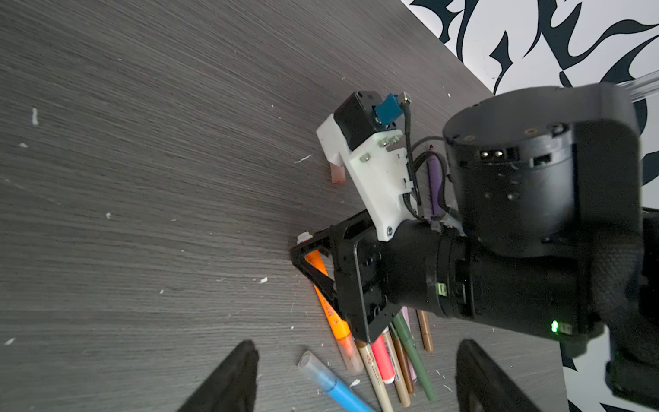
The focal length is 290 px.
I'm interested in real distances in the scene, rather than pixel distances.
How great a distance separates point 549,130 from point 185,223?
0.762 feet

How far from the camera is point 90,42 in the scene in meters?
0.215

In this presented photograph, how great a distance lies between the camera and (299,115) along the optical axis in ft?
1.013

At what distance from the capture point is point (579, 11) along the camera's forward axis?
1.601ft

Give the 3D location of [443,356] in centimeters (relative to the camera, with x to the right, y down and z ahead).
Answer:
(15.1, 18.3, 37.5)

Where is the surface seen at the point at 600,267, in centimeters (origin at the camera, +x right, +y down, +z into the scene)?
(11.1, 2.3, 11.0)

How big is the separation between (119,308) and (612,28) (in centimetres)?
85.4

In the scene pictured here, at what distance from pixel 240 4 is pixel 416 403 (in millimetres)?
443

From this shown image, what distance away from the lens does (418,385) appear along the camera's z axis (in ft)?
1.115

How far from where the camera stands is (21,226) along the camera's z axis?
182 mm

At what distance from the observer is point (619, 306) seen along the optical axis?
4.35 inches

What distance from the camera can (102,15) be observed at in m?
0.222

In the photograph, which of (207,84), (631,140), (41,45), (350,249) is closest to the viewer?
(631,140)

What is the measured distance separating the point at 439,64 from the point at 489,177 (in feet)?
1.609

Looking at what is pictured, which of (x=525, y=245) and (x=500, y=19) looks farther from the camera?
(x=500, y=19)

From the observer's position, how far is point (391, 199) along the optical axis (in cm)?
19.1

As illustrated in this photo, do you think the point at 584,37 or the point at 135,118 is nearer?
the point at 135,118

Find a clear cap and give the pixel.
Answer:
[312,365]
